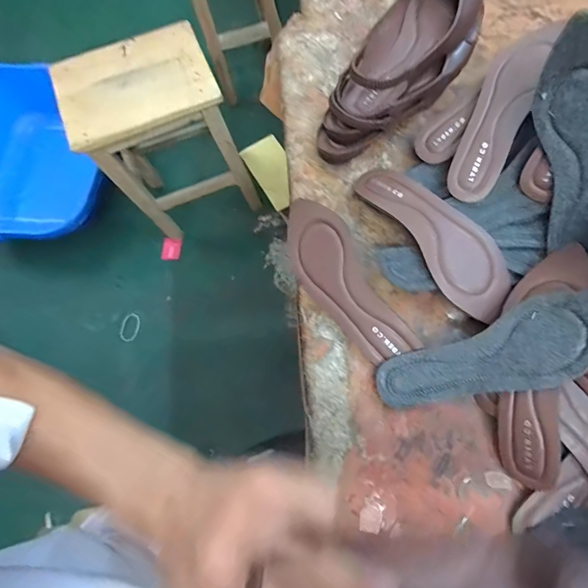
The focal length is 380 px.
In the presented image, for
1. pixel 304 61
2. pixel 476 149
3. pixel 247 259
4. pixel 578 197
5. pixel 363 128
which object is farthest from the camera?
pixel 247 259

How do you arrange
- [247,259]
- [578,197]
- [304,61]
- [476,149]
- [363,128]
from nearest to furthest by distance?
1. [578,197]
2. [476,149]
3. [363,128]
4. [304,61]
5. [247,259]

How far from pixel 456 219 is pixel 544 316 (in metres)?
0.141

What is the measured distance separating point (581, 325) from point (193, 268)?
1.159 m

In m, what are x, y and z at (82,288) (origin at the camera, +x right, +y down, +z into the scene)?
(-0.722, -0.029, 1.445)

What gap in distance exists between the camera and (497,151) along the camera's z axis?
0.405m

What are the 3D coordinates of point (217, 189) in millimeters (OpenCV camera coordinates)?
(-231, -330, 1211)

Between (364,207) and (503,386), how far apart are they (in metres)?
0.262

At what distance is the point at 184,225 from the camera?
4.162ft

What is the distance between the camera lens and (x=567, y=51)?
0.992 feet

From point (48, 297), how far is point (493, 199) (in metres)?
1.543

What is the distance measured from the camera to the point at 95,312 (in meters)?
1.363

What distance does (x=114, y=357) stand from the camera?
126.2 centimetres

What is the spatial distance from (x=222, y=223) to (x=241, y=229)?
0.212 feet

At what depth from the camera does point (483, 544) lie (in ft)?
0.870

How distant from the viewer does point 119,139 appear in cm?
87.4

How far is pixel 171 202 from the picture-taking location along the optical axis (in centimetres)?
119.5

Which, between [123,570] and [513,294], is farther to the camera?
[123,570]

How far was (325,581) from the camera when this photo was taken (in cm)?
23.3

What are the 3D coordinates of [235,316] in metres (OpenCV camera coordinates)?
(-0.173, 0.062, 1.247)

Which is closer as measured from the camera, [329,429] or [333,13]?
[329,429]

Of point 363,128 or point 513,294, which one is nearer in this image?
point 513,294

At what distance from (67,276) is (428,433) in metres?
1.412
